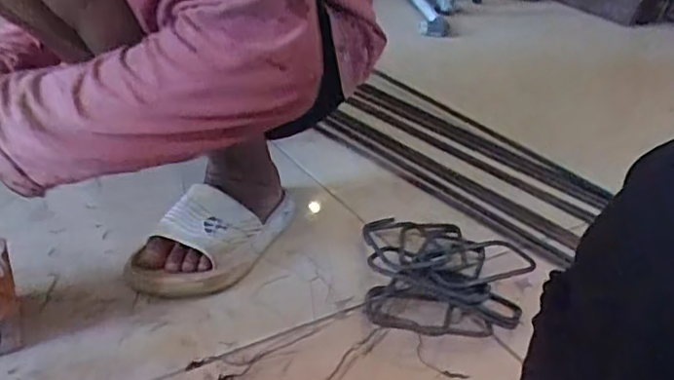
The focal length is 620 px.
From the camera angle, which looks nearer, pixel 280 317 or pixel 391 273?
pixel 280 317

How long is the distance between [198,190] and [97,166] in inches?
9.01

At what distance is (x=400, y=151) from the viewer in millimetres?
977

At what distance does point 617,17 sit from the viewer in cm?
212.8

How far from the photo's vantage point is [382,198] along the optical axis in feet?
2.97

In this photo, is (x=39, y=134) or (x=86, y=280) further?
(x=86, y=280)

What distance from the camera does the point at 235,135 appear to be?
487mm

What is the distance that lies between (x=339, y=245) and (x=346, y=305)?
162 millimetres

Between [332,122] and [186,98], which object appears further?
[332,122]

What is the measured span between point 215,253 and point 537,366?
16.69 inches

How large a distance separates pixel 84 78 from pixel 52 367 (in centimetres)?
29.1

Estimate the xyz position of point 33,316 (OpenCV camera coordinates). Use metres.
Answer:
(-0.296, 0.123, 0.609)

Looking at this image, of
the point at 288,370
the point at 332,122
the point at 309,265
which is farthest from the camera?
the point at 332,122

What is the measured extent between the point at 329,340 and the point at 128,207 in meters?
0.32

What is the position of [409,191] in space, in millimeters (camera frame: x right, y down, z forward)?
(107, 2, 924)

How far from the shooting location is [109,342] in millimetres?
618

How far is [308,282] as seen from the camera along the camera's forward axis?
2.255 ft

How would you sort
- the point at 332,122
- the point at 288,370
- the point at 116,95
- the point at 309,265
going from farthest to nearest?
the point at 332,122 → the point at 309,265 → the point at 288,370 → the point at 116,95

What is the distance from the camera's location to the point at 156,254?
68.4 cm

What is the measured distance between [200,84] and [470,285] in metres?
0.42

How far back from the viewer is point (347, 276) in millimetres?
729

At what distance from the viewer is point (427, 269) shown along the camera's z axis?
2.403ft

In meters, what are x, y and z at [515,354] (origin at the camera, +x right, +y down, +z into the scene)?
(0.195, 0.179, 0.683)
